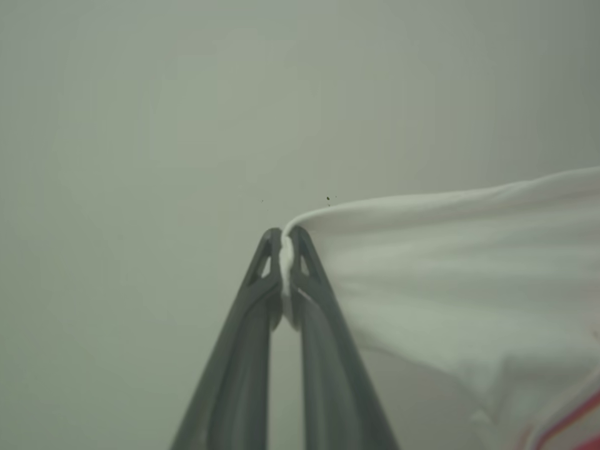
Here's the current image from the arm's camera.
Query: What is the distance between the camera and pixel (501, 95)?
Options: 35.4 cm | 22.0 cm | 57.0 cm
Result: 35.4 cm
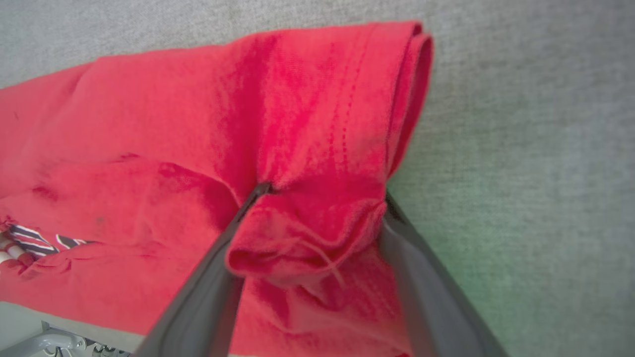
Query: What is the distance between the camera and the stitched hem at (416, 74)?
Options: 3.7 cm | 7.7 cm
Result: 7.7 cm
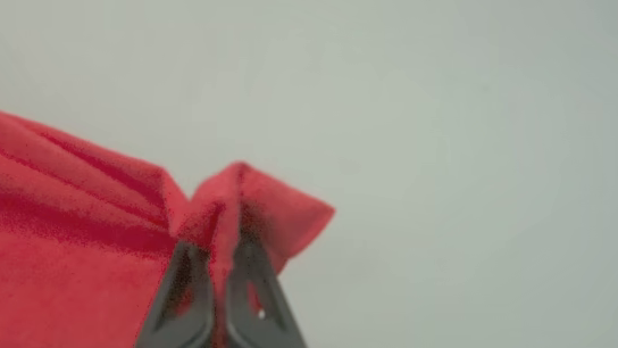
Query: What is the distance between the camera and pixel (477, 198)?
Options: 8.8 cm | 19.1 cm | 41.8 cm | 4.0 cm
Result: 41.8 cm
